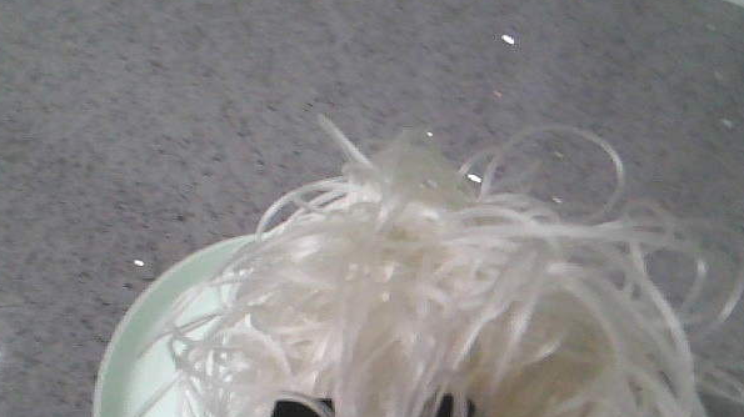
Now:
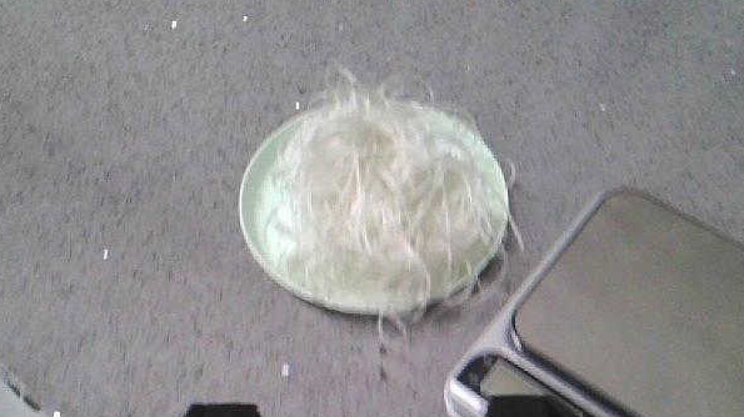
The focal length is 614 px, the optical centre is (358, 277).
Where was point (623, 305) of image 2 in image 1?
out of view
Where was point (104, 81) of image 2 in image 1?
out of view
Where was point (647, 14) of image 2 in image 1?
[622, 53]
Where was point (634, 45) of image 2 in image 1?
[606, 103]
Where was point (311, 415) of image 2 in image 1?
out of view
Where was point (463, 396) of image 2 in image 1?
out of view
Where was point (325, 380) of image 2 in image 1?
out of view
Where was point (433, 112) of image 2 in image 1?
hidden
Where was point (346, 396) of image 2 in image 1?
out of view
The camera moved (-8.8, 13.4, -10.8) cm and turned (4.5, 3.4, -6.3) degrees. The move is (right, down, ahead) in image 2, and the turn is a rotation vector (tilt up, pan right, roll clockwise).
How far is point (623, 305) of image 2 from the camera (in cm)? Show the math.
In image 1: out of view, so can't triangulate
Depth by eye ≈ 36.2 cm
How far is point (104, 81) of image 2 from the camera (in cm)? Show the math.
In image 1: out of view, so can't triangulate
Depth by eye ≈ 51.1 cm
